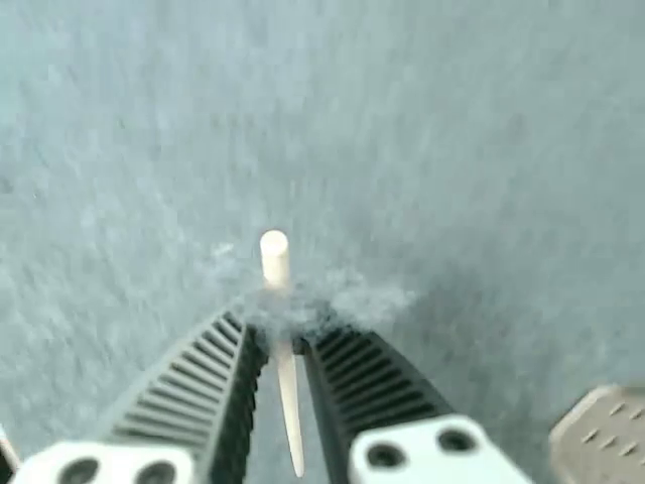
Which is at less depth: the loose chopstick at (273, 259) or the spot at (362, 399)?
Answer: spot at (362, 399)
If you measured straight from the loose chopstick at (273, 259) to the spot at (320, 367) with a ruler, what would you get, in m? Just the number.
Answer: 0.030
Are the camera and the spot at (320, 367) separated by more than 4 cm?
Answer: yes
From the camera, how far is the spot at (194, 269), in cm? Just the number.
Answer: 29.7
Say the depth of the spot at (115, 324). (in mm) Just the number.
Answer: 288
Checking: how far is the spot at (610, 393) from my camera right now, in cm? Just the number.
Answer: 32.4
